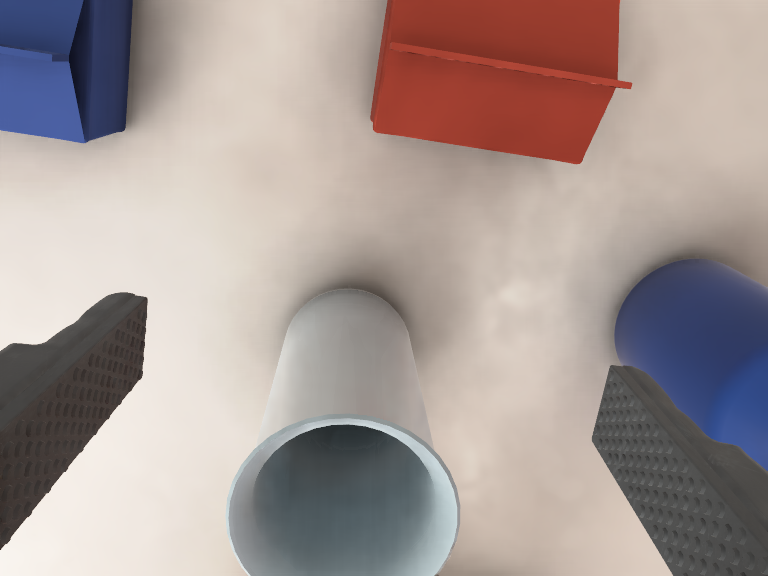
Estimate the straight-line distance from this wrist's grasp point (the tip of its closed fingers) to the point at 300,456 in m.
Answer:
0.10

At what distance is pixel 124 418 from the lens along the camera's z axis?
1.148 feet

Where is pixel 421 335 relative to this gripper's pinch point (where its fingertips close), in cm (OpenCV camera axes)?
(2.0, -0.1, 13.6)

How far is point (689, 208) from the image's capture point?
330 millimetres

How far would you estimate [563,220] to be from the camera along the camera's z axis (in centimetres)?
33.0

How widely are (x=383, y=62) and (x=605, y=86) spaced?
7.7 centimetres

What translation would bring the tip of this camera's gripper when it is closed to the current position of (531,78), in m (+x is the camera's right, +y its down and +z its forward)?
(0.052, -0.094, 0.041)

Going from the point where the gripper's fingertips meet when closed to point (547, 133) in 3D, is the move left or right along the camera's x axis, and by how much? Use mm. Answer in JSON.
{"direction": "right", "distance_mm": 61}

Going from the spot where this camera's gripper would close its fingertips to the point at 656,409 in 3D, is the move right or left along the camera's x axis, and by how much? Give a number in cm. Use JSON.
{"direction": "right", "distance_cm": 6.8}

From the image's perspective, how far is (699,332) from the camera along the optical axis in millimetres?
275

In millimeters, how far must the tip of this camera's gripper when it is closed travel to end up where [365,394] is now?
22

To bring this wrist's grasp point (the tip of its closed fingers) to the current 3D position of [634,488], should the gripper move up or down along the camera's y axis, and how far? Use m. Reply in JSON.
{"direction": "down", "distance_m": 0.025}

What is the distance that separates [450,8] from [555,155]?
0.07 meters

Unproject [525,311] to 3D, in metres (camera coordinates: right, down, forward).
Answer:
(0.066, 0.011, 0.342)

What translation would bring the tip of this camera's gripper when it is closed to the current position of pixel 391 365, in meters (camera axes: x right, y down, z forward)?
(0.005, 0.004, 0.052)

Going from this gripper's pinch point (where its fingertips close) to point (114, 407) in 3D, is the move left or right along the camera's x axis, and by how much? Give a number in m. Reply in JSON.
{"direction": "left", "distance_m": 0.065}

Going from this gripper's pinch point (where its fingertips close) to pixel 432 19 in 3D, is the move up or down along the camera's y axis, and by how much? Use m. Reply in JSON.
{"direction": "up", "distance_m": 0.113}

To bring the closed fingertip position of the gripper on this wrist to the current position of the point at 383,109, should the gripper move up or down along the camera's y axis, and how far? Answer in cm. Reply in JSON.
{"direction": "up", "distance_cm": 8.6}

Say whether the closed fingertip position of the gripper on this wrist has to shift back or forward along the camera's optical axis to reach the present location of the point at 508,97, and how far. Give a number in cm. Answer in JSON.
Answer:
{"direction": "forward", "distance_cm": 4.7}

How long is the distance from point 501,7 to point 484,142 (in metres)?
0.05
